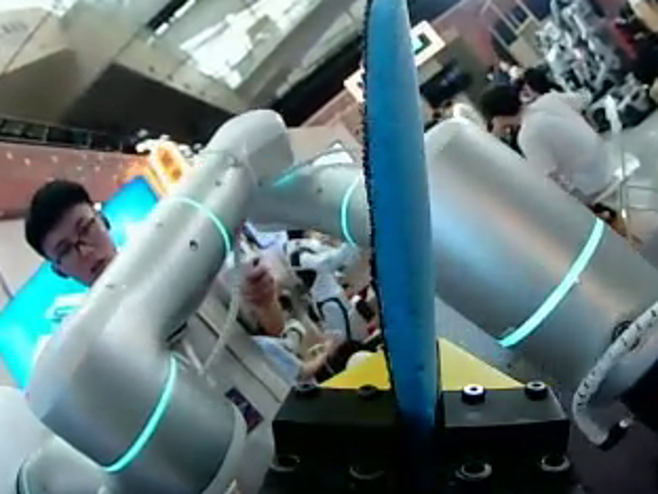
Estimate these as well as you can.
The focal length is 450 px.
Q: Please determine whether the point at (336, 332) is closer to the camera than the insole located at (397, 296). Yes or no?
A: no
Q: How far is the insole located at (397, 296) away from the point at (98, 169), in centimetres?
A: 472.1
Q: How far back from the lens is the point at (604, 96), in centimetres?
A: 386.9
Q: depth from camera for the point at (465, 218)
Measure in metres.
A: 0.224
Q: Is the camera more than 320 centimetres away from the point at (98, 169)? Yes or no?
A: yes
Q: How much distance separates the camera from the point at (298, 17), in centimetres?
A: 617.9
